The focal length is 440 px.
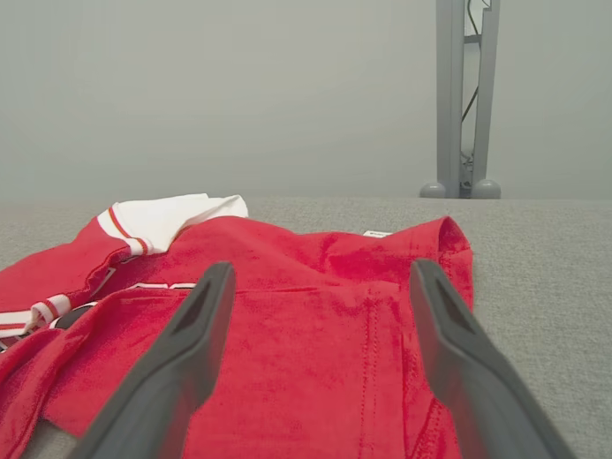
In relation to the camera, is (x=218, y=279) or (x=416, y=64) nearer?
(x=218, y=279)

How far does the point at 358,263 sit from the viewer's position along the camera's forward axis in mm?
261

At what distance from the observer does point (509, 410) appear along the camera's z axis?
65mm

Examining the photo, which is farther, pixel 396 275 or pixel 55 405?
pixel 396 275

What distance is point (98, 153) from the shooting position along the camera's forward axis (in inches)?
30.32

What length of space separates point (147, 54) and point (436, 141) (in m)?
0.445

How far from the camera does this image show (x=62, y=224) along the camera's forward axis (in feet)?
1.406

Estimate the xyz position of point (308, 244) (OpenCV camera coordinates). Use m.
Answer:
(0.002, 0.010, 0.282)

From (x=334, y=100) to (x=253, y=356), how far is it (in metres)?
0.485

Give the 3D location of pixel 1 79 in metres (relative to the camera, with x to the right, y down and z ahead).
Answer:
(-0.514, -0.255, 0.736)

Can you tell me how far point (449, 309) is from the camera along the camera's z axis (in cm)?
8.8

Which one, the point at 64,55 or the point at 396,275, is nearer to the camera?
the point at 396,275

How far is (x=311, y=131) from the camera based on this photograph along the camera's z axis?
0.653 metres

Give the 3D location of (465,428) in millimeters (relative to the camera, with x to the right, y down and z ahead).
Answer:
(26, 33, 70)

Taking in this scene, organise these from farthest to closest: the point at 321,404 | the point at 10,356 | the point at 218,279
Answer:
the point at 10,356
the point at 321,404
the point at 218,279

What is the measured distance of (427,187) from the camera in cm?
64.9

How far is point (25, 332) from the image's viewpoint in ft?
0.790

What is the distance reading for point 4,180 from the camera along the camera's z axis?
0.860 metres

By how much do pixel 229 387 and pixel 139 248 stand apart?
0.140m

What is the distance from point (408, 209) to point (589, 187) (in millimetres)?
390

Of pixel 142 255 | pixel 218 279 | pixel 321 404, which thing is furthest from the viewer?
pixel 142 255

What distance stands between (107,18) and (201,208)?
0.465 metres

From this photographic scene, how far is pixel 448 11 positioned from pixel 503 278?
411 millimetres
